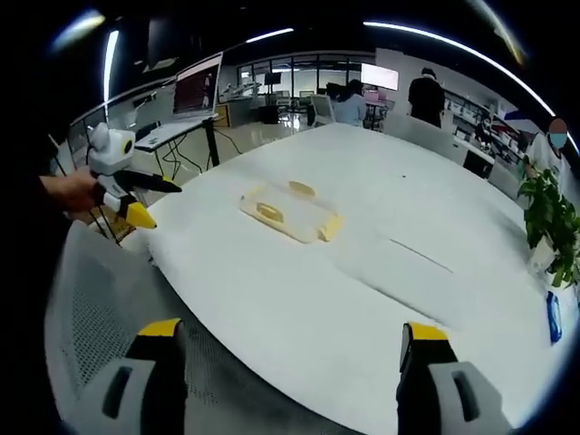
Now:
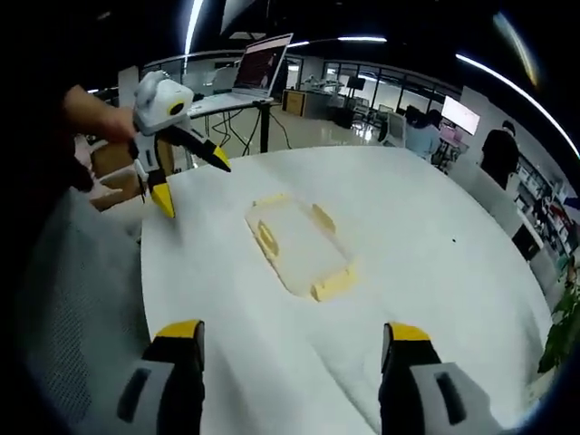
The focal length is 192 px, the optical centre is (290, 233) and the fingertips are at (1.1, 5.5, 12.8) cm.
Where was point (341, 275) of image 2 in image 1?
[333, 219]
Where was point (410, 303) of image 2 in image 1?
[394, 224]
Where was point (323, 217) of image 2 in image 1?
[302, 188]
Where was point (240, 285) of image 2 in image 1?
[264, 252]
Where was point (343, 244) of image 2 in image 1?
[324, 200]
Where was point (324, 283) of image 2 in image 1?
[326, 227]
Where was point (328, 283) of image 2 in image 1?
[328, 226]
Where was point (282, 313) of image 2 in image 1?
[306, 257]
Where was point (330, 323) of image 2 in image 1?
[343, 251]
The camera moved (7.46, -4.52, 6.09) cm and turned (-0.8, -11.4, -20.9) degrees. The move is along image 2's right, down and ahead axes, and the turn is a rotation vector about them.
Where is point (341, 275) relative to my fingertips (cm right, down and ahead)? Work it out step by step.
Match in image 1: (333, 219)
Lens distortion: small
Corrected for the turn = (333, 219) rotated by (0.8, 11.4, 20.9) degrees = (378, 240)
Parallax in x = 378 - 341 = 37 px
Pixels from centre = 378 - 290 = 88 px
Depth = (focal length * move right - pixels from centre * move ahead) / parallax = (192 * 7.46 - 88 * 6.09) / 37 = (1432.32 - 535.92) / 37 = 896.4 / 37 = 24.2 cm
Right of the camera ~ 6.6 cm
Down from the camera ~ 5.5 cm
Offset = (right, down, depth) - fingertips = (6.6, 5.5, 24.2) - (1.1, 5.5, 12.8) = (5.5, 0.0, 11.4) cm
Between the fingers? no
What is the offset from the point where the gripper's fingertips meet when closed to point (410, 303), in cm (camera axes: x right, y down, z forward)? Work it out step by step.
Match in image 1: (394, 224)
Lens distortion: too large to triangulate
Depth by eye ~ 22.8 cm
Right of the camera ~ 17.6 cm
Down from the camera ~ 10.2 cm
Offset = (right, down, depth) - fingertips = (17.6, 10.2, 22.8) - (1.1, 5.5, 12.8) = (16.5, 4.7, 10.0) cm
Between the fingers? no
